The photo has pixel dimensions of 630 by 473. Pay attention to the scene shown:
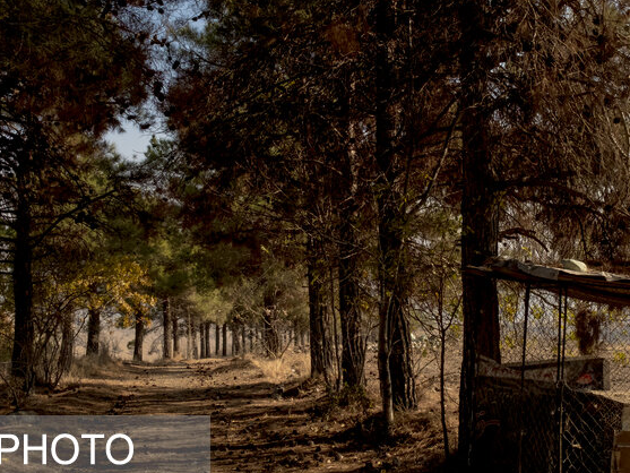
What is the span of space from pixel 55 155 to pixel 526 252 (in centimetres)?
687

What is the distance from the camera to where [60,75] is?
7.43 metres

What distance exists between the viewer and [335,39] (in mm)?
7564

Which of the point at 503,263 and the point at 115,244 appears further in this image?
the point at 115,244

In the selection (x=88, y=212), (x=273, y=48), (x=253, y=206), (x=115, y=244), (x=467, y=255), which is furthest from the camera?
(x=115, y=244)

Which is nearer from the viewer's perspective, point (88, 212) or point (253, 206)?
point (88, 212)

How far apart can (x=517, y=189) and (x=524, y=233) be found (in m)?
0.49

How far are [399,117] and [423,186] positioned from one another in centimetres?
109

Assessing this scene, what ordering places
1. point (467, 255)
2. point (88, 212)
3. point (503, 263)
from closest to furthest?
1. point (503, 263)
2. point (467, 255)
3. point (88, 212)

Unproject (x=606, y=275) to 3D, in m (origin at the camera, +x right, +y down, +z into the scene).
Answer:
(2.15, 0.29, 4.86)

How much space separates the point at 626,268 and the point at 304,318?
824 inches

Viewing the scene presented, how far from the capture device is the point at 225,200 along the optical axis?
11.1m

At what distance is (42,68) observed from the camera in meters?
8.22

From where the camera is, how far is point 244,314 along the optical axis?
19879 millimetres

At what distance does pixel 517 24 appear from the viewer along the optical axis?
6.05m

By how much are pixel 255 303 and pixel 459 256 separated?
13899 millimetres

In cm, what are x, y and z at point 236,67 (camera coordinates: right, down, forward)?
(-88, -195, 806)

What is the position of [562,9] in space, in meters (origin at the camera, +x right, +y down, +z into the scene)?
(2.35, -2.15, 6.34)

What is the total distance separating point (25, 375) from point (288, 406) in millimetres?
4302

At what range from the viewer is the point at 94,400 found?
13.5 m

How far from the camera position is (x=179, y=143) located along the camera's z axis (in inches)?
367

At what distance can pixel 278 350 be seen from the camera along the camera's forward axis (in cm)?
1700

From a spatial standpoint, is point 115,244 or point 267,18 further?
point 115,244
